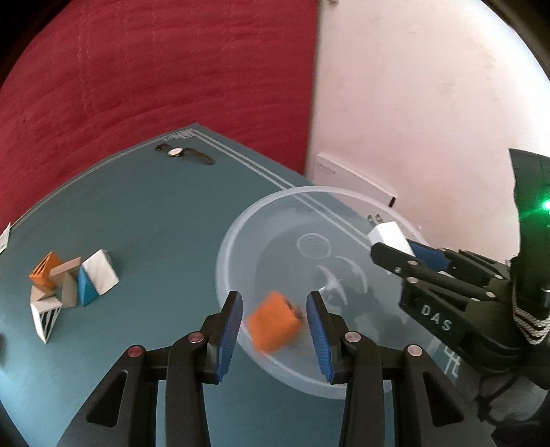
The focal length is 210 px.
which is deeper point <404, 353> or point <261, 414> point <261, 414>
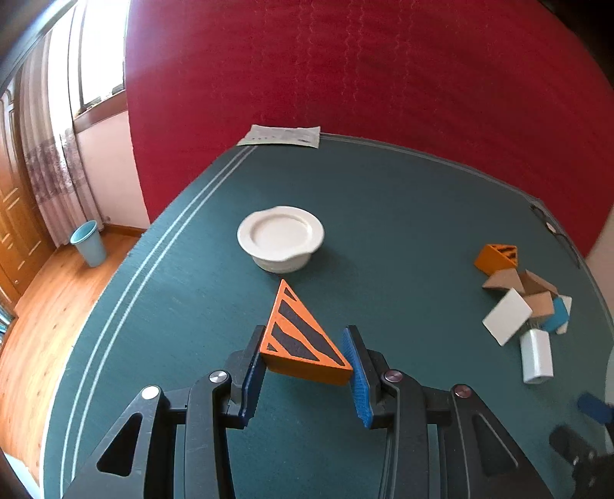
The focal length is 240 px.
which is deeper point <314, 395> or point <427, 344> point <427, 344>
